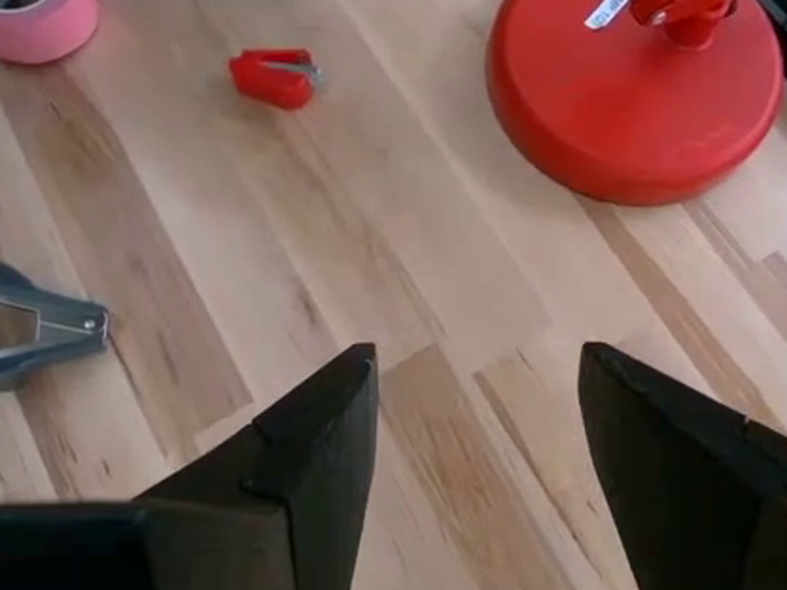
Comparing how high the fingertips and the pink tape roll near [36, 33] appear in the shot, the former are lower.
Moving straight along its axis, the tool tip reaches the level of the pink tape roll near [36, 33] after 22 centimetres.
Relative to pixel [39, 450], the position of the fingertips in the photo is higher.
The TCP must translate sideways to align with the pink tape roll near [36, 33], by 20 centimetres left.
